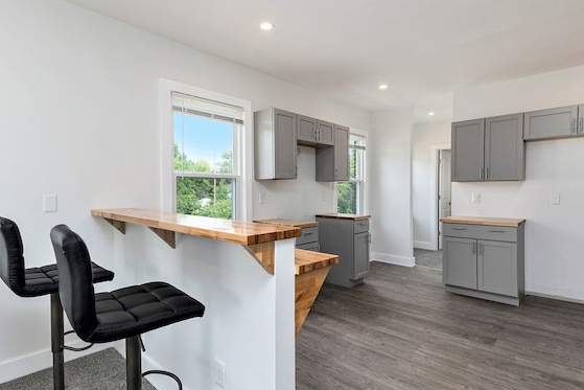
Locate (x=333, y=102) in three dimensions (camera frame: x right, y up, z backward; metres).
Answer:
(0.63, 1.39, -5.08)

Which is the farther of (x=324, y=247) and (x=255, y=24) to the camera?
(x=324, y=247)

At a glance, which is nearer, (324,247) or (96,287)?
(96,287)

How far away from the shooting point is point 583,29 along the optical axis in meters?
2.95

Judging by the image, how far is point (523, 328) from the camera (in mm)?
3005

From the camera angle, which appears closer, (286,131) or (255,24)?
(255,24)

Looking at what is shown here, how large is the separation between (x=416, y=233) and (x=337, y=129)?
3620 millimetres

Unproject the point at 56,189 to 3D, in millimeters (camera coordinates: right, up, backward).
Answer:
(-1711, 37, -2359)

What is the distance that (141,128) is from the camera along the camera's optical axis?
282 centimetres

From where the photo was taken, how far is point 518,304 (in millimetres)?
3613

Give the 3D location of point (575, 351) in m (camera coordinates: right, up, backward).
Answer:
(2.19, -1.22, -2.58)

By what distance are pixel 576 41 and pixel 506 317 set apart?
2.69 metres

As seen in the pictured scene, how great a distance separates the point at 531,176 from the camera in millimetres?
4106

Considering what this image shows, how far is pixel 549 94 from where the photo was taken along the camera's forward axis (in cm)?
401

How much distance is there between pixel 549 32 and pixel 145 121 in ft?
11.8

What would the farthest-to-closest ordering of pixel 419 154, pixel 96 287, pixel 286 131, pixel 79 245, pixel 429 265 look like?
pixel 419 154, pixel 429 265, pixel 286 131, pixel 96 287, pixel 79 245

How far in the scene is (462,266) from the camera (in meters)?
3.89

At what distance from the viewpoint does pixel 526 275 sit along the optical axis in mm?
4117

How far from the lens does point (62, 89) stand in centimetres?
240

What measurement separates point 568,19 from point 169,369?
3.97 m

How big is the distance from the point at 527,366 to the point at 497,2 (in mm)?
2622

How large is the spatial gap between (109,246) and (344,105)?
3974 mm

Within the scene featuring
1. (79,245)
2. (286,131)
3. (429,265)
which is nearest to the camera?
(79,245)
